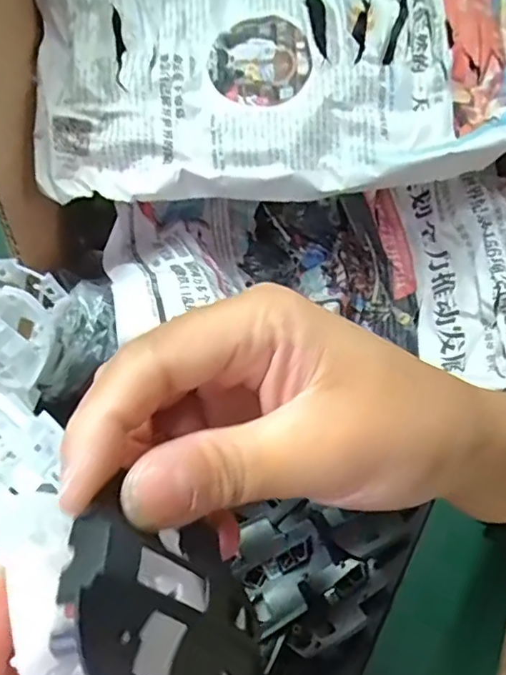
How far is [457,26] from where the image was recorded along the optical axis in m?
0.393

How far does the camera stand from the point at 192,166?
1.217 ft

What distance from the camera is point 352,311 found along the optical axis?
0.424 m

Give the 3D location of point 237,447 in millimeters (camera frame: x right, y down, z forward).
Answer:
(-4, 28, 141)

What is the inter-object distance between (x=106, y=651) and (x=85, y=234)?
1.209 feet

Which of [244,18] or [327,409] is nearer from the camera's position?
[327,409]

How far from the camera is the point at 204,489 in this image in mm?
137

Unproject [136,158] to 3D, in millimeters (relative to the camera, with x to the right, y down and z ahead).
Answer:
(-73, -112, 371)

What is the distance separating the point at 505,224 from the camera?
39.1 centimetres

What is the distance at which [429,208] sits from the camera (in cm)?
41.7

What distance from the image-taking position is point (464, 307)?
39.7 centimetres

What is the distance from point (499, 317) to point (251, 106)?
0.703 ft

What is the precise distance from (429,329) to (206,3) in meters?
0.268

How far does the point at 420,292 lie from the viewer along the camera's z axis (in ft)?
1.387

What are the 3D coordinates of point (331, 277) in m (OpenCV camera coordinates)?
(0.061, -0.045, 0.428)

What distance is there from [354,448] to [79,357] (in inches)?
9.87

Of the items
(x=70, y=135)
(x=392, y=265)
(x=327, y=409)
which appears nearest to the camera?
(x=327, y=409)

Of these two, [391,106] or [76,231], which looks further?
[76,231]

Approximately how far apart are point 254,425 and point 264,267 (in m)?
0.312

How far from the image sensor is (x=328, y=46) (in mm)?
372

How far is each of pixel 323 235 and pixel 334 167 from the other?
0.106 m

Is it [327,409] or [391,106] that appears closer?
[327,409]

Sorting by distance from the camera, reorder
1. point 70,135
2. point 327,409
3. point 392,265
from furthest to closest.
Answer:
point 392,265 → point 70,135 → point 327,409
